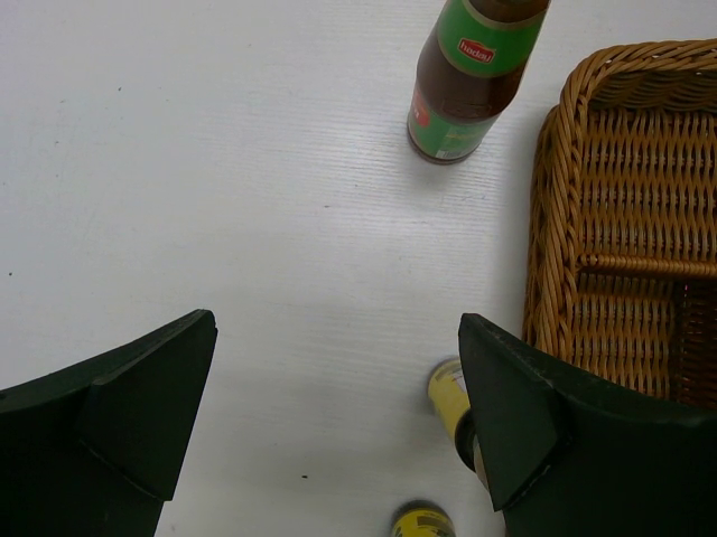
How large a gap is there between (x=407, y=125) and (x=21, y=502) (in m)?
0.296

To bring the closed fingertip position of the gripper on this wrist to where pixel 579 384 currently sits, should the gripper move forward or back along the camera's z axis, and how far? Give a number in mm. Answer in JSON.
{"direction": "back", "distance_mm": 66}

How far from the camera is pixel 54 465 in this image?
0.072m

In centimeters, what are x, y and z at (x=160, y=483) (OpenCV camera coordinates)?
(-4.8, 5.4, 11.0)

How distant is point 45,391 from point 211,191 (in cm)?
26.0

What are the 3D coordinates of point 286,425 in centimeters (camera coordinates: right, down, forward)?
(-4.6, 11.1, 31.7)

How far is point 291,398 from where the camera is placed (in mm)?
317

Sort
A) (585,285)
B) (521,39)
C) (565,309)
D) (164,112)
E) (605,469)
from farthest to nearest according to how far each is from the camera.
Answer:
1. (164,112)
2. (585,285)
3. (565,309)
4. (521,39)
5. (605,469)

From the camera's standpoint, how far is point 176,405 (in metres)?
0.120

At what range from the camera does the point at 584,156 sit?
11.63 inches

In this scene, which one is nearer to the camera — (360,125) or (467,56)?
(467,56)

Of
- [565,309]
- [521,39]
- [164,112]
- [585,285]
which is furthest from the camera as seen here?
[164,112]

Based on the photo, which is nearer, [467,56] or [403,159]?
[467,56]

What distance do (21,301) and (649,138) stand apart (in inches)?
18.47

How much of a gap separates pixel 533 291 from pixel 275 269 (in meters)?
0.178

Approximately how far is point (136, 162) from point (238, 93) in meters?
0.092

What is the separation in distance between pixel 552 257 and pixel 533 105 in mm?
125

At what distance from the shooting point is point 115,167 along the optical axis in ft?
1.074

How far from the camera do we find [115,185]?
327 mm

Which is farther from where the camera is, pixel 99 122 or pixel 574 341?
pixel 99 122

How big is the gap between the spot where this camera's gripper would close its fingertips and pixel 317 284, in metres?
0.168

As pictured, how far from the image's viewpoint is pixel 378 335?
313 mm

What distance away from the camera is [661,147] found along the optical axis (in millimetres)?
294

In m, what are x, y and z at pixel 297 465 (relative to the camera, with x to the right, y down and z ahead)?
(-0.038, 0.140, 0.316)

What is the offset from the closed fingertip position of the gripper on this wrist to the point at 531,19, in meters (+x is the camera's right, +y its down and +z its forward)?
(0.070, -0.107, 0.005)

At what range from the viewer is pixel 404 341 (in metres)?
0.312

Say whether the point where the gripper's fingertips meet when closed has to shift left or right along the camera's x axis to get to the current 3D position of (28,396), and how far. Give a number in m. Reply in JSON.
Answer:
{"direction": "left", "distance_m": 0.051}
